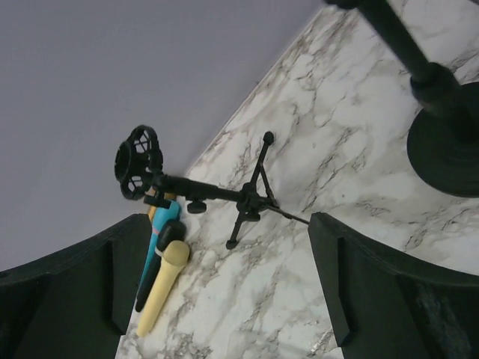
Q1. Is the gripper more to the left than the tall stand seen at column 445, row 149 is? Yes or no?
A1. Yes

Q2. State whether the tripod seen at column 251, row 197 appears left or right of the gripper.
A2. Right

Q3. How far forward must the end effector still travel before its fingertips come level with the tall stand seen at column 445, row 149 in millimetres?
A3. 121 millimetres

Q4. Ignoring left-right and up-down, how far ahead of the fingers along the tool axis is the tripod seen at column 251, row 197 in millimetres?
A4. 149 millimetres

